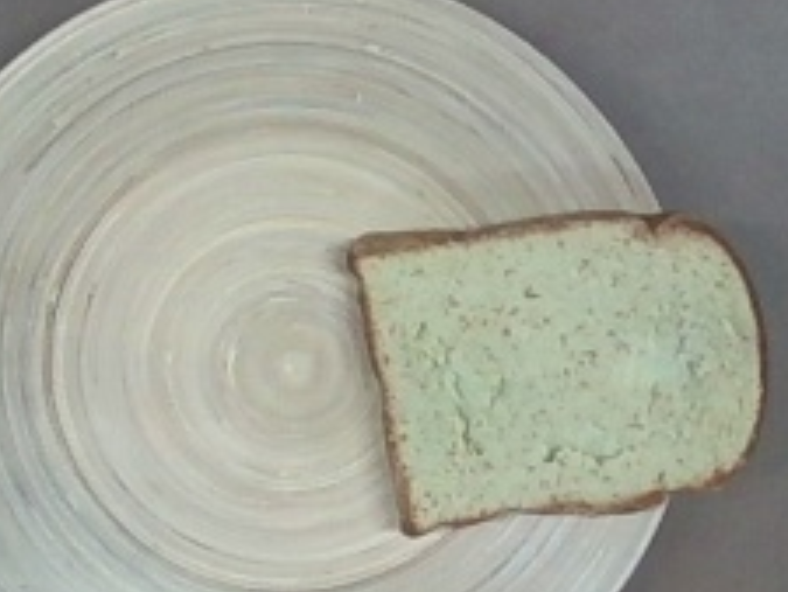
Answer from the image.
Input: If every pixel's y were replaced by height minus y, which side would the bread at column 569, row 362 land on, right or left?
Output: right
Input: Seen through the front of a slide of this image, which side holds the plate at column 124, row 390, left or right?
Output: left
Input: Suppose a camera move to centre the plate at column 124, row 390 is too large. Which side of centre will the plate at column 124, row 390 end up on, left or right?
Output: right
Input: Would taping a card over the left half of the image leave the bread at column 569, row 362 mostly uncovered?
Output: yes
